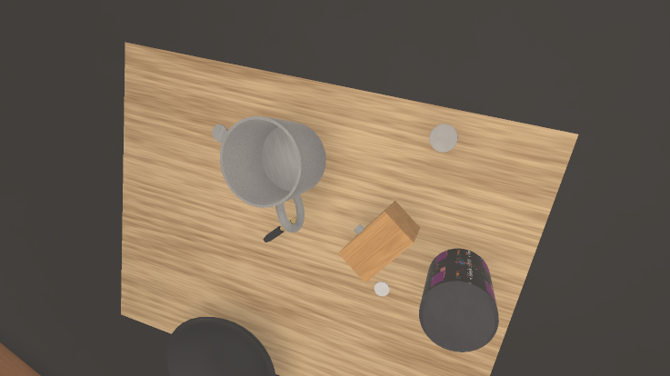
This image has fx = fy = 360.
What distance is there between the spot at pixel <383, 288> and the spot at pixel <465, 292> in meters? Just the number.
0.157

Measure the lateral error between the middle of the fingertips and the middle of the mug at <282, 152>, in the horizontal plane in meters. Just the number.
0.200

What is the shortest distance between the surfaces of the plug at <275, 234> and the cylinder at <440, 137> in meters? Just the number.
0.198

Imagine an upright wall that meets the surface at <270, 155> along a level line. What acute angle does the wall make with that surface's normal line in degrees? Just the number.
0

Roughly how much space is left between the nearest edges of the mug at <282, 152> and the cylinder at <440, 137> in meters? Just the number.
0.130

